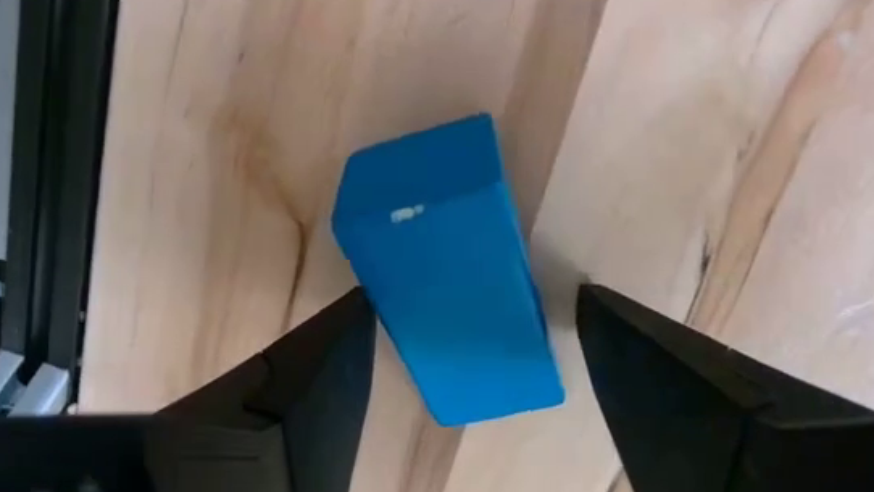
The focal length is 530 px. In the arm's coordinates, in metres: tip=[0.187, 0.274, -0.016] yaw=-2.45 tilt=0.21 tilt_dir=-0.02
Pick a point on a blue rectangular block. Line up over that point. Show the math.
Blue rectangular block: at (452, 299)
Going straight down, the gripper lands at: (488, 305)
Offset right in the image ≈ -0.005 m
Offset up in the image ≈ 0.010 m
Image right, in the arm's axes = (cos(yaw), sin(yaw)) = (cos(-2.45), sin(-2.45)) = (-0.770, -0.638)
Image up, in the arm's axes = (-sin(yaw), cos(yaw)) = (0.638, -0.770)
Move = offset right · image right + offset up · image up = -0.005 · (-0.770, -0.638) + 0.010 · (0.638, -0.770) = (0.010, -0.005) m
Goal = tip + move = (0.187, 0.274) + (0.010, -0.005) = (0.197, 0.269) m
Distance to move = √(0.010² + (-0.005)²) = 0.011 m
Lined up before moving (within 0.02 m)? 0.011 < 0.02, so yes
